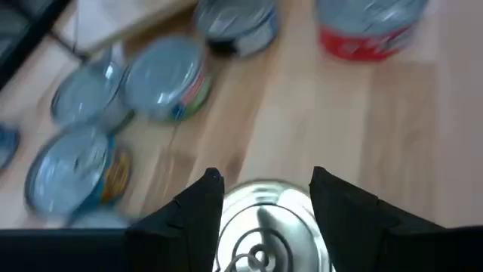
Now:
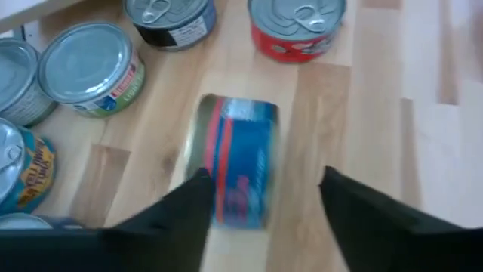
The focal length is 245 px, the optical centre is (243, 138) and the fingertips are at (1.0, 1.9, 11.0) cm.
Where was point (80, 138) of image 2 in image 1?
[152, 144]
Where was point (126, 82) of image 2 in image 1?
[194, 91]
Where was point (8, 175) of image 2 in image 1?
[92, 177]
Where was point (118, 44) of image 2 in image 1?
[188, 55]
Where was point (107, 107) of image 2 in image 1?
[176, 115]
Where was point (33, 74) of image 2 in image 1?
[117, 85]
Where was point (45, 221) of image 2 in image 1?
[121, 217]
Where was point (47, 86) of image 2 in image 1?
[127, 96]
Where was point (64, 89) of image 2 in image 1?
[141, 99]
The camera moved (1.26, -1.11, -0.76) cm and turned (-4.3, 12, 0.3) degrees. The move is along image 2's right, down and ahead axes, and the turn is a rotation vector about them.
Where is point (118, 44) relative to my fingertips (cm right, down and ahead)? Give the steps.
Same point in image 1: (188, 55)
Lens distortion: small
Without the rotation = (188, 55) rotated by (4.3, -12, -0.3) degrees = (127, 27)
Parallax in y = 27 - 44 = -17 px
Pixels from centre = 27 - 138 = -111 px
Depth = (focal length × move down - pixels from centre × move ahead) / parallax = (245 × (-1.11) - (-111) × (-0.76)) / (-17) = (-271.95 - 84.36) / (-17) = -356.31 / (-17) = 21.0 cm
Right of the camera ≈ -10.9 cm
Down from the camera ≈ -8.1 cm
From the fingertips = (right, down, depth) - fingertips = (-10.9, -8.1, 21.0) - (1.0, 1.9, 11.0) = (-11.9, -10.0, 10.0) cm
Would the fingertips close on that exact spot? no
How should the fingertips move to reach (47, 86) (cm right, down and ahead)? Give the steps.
Same point in image 1: (127, 96)
Lens distortion: small
Without the rotation = (127, 96) rotated by (4.3, -12, -0.3) degrees = (53, 70)
Parallax in y = 70 - 86 = -16 px
Pixels from centre = 70 - 138 = -68 px
Depth = (focal length × move down - pixels from centre × move ahead) / parallax = (245 × (-1.11) - (-68) × (-0.76)) / (-16) = (-271.95 - 51.68) / (-16) = -323.63 / (-16) = 20.2 cm
Right of the camera ≈ -16.4 cm
Down from the camera ≈ -4.3 cm
From the fingertips = (right, down, depth) - fingertips = (-16.4, -4.3, 20.2) - (1.0, 1.9, 11.0) = (-17.4, -6.2, 9.2) cm
Would the fingertips close on that exact spot? no
